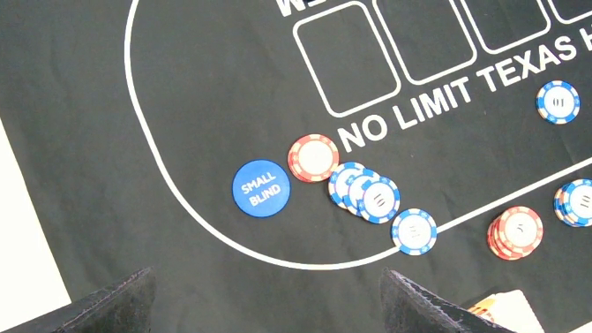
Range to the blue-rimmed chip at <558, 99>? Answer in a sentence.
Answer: From the lens, the blue-rimmed chip at <558, 99> is about 34.2 cm away.
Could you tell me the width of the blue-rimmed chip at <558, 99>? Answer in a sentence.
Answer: Measured across, the blue-rimmed chip at <558, 99> comes to 4.1 cm.
